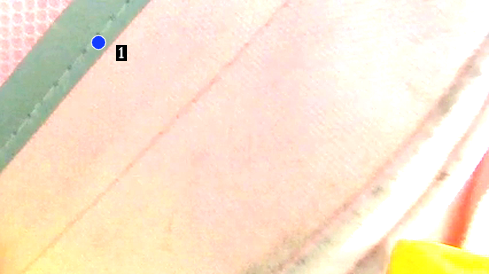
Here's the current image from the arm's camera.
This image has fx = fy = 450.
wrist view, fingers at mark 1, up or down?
up
